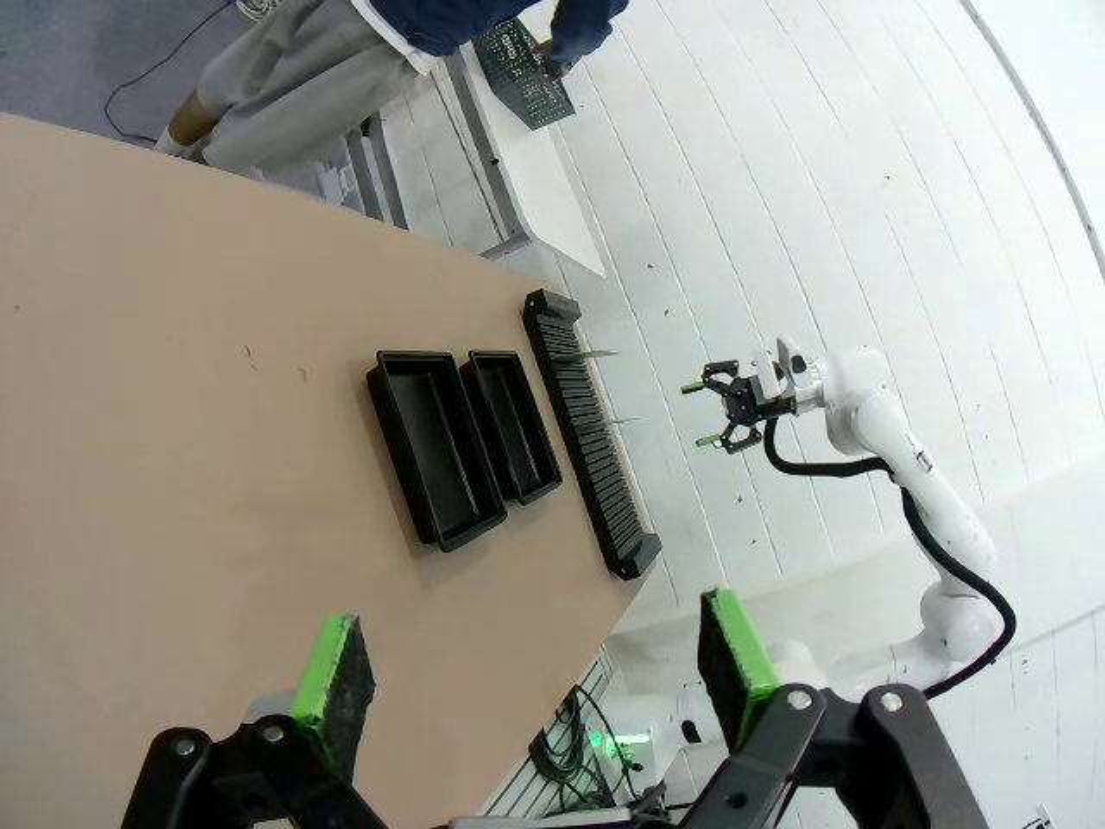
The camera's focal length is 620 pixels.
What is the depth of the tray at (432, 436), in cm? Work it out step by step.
True span ≈ 19.0 cm
Edge pixels: (403, 352), (468, 541)
Span in pixels = √((468 - 403)² + (541 - 352)²) = 200 px
Depth = focal length × true span / span in pixels = 620 × 19.0 / 200 = 58.9 cm
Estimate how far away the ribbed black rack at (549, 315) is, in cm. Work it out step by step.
True span ≈ 47.7 cm
Edge pixels: (542, 291), (640, 574)
Span in pixels = √((640 - 542)² + (574 - 291)²) = 299 px
Depth = focal length × true span / span in pixels = 620 × 47.7 / 299 = 98.9 cm
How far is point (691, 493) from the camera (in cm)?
212.4
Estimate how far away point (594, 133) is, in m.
2.174
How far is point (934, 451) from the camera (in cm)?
178.2
